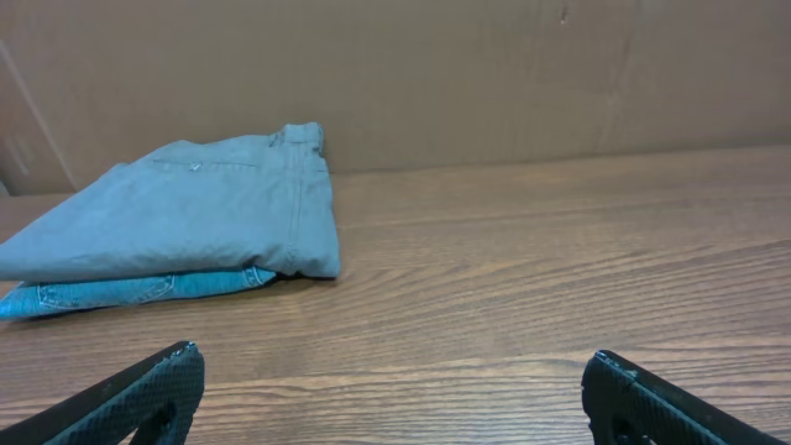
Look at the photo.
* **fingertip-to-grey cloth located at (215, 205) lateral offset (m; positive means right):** -0.17
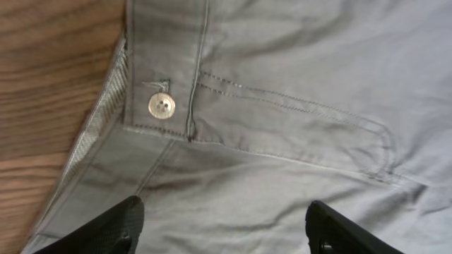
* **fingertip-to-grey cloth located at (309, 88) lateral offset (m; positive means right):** 0.06
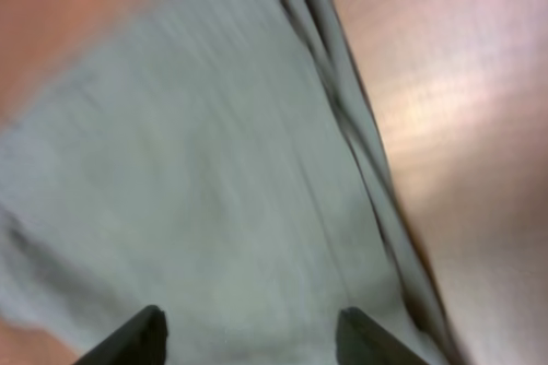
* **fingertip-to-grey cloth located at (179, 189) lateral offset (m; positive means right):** -0.05
